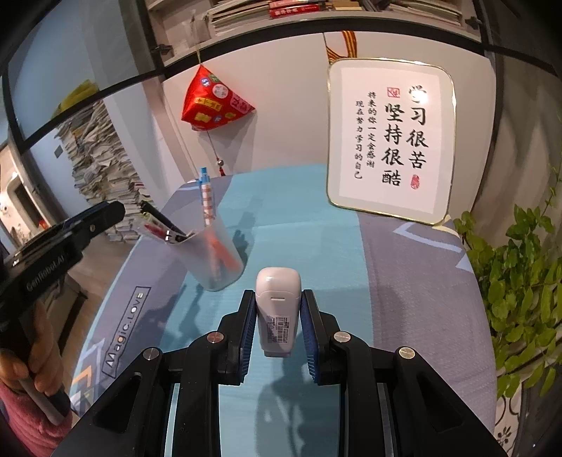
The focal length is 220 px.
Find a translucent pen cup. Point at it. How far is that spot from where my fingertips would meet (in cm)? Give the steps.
Where the fingertips would meet: pixel (281, 299), depth ≈ 12.9 cm
Translucent pen cup: pixel (209, 254), depth ≈ 23.2 cm
Ahead = object depth − fingertip depth = 23.2 − 12.9 = 10.3 cm
Right of the fingertips ≈ -7.8 cm
Down from the fingertips ≈ -2.0 cm
Total distance = √(ahead² + right² + down²) = √(10.3² + (-7.8)² + (-2.0)²) = 13.1 cm
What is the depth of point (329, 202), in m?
0.347
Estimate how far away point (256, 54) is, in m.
0.417
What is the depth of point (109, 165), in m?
0.832
